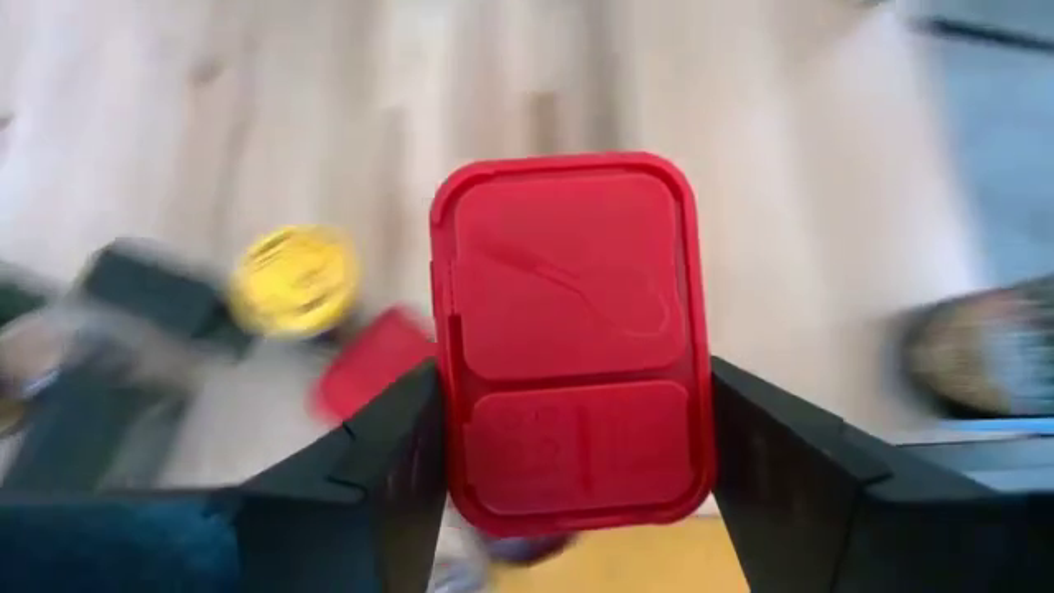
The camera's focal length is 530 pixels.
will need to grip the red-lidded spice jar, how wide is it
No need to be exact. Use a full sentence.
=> To fit around the red-lidded spice jar, the fingers should spread 5 centimeters.
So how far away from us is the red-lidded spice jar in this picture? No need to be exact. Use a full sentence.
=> Judging by eye, the red-lidded spice jar is 9 centimeters from the camera.
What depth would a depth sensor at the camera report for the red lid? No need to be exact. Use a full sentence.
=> The red lid has a depth from the camera of 9 centimeters.
